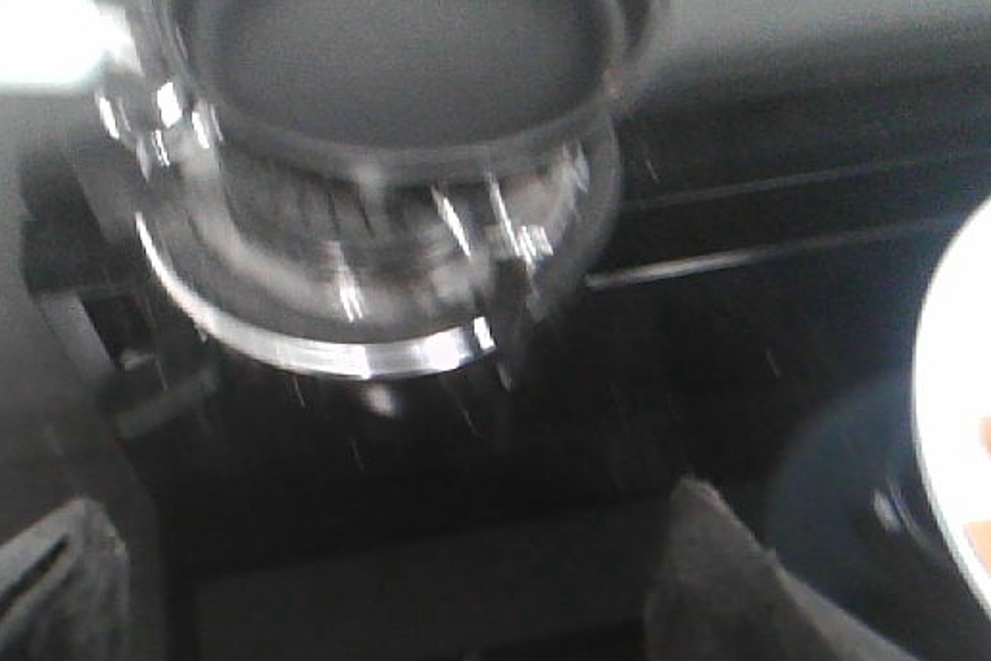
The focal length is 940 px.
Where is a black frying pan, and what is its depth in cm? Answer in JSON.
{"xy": [388, 64], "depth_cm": 30.0}
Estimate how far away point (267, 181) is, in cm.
31.9
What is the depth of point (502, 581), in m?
0.287
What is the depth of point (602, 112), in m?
0.269
